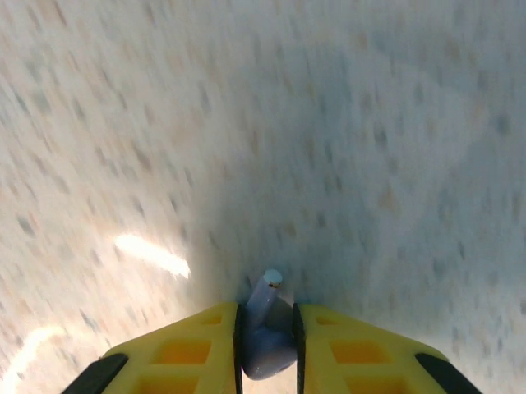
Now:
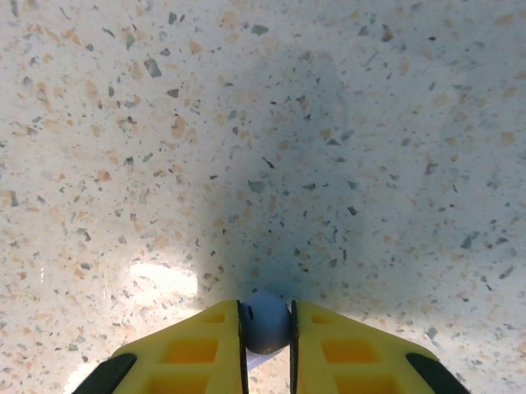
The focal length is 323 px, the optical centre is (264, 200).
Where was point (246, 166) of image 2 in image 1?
[438, 248]
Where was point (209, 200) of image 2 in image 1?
[388, 272]
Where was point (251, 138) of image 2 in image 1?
[454, 223]
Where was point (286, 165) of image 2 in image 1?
[477, 254]
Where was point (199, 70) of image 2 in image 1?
[427, 149]
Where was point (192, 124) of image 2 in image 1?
[400, 198]
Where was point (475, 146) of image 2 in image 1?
out of view
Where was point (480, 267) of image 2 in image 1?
out of view
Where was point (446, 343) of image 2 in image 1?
out of view
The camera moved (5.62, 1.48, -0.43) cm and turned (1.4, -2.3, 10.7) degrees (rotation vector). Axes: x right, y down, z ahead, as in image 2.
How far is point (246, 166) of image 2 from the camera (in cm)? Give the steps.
Match in image 1: (438, 248)
Lens distortion: small
Corrected for the turn = (438, 248) rotated by (-1.4, 2.3, -10.7) degrees = (462, 222)
Disparity in x = 462 - 246 = 216 px
Pixels from centre = 462 - 264 = 198 px
Depth = (focal length * move right - pixels from centre * move ahead) / disparity = (323 * 5.62 - 198 * (-0.43)) / 216 = (1815.26 - (-85.14)) / 216 = 1900.4 / 216 = 8.8 cm
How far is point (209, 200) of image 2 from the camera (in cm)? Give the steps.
Match in image 1: (388, 272)
Lens distortion: small
Corrected for the turn = (388, 272) rotated by (-1.4, 2.3, -10.7) degrees = (416, 255)
Disparity in x = 416 - 209 = 207 px
Pixels from centre = 416 - 264 = 152 px
Depth = (focal length * move right - pixels from centre * move ahead) / disparity = (323 * 5.62 - 152 * (-0.43)) / 207 = (1815.26 - (-65.36)) / 207 = 1880.62 / 207 = 9.1 cm
